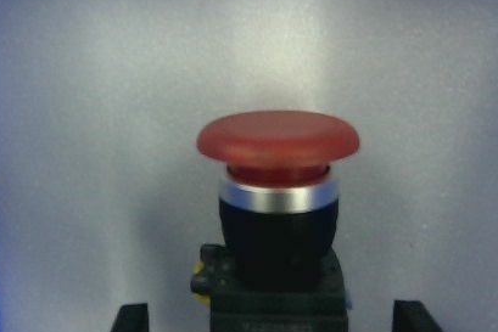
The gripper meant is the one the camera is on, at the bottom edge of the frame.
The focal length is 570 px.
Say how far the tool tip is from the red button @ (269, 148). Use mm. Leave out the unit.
61
